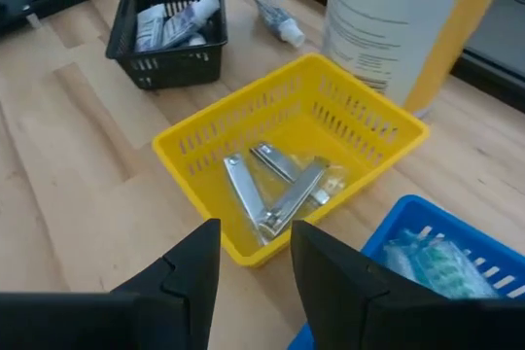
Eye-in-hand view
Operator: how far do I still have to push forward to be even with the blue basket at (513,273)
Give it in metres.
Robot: around 0.036 m
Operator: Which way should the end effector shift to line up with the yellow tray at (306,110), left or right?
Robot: right
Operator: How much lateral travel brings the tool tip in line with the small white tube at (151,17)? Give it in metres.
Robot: left: 0.101 m
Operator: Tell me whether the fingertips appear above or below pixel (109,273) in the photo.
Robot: above
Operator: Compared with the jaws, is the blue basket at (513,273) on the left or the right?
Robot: right
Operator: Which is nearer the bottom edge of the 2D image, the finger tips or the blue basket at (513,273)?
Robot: the blue basket at (513,273)
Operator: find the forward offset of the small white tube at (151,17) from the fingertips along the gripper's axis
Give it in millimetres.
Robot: around 294 mm
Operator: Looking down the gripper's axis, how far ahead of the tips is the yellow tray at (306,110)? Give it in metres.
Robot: around 0.193 m
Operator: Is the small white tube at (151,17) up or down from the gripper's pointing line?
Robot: up
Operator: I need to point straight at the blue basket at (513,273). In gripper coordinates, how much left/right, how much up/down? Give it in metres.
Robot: right: 0.133 m and down: 0.046 m
